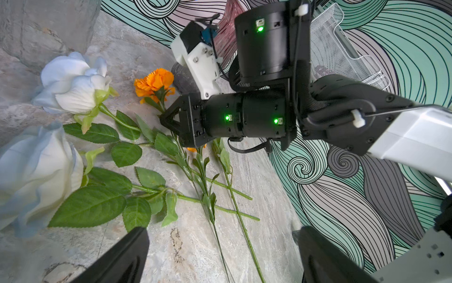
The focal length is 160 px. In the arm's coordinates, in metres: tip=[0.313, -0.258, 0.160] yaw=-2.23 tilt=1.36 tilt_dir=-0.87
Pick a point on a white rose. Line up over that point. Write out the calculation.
White rose: pixel (41, 164)
Going straight down, the gripper lands at: (123, 272)
Offset right in the picture ≈ -0.103 m
Offset up in the picture ≈ 0.039 m
Picture right, in the arm's axes = (cos(yaw), sin(yaw)) = (cos(-2.23), sin(-2.23)) = (-0.612, -0.790)
Picture up, in the arm's axes = (-sin(yaw), cos(yaw)) = (0.790, -0.612)
Move = offset right * picture right + offset up * picture up = -0.103 * (-0.612, -0.790) + 0.039 * (0.790, -0.612) = (0.094, 0.058) m
New position = tip + move = (0.313, -0.258) + (0.094, 0.058) = (0.407, -0.200) m
Length of the move = sqrt(0.094^2 + 0.058^2) = 0.110 m
Lined up before the move (within 0.02 m)? 0.110 >= 0.02, so no
